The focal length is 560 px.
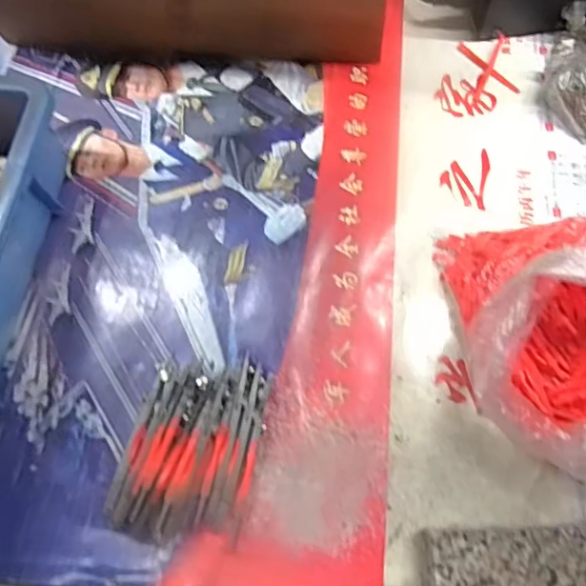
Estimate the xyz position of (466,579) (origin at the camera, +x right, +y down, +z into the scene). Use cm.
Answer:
(10.5, 16.7, 33.7)

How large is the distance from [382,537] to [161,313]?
0.217 metres

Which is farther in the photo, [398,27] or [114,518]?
[398,27]

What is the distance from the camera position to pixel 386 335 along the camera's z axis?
407 mm

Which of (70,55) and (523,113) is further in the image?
(70,55)

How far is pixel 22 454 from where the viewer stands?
15.99 inches

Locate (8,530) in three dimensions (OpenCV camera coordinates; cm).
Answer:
(-17.6, 14.6, 39.5)

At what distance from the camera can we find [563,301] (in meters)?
0.367

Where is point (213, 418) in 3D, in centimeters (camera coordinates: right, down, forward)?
(-4.9, 8.0, 39.1)

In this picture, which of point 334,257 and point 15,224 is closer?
point 15,224

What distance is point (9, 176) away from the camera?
38.1 centimetres

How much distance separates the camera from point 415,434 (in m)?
0.383

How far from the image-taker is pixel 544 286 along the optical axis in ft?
1.163

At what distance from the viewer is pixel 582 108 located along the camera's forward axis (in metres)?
0.420

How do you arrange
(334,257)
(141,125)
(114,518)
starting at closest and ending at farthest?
1. (114,518)
2. (334,257)
3. (141,125)

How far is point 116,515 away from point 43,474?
2.32 inches

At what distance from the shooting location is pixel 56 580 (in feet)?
1.248

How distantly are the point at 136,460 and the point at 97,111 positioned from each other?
0.938 ft

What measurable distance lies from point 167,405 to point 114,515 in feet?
0.236

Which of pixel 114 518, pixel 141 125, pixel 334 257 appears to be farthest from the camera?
pixel 141 125

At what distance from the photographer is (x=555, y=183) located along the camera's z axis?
43.0 cm

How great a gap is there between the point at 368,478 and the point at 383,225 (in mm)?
185

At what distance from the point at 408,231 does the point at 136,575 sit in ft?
0.959
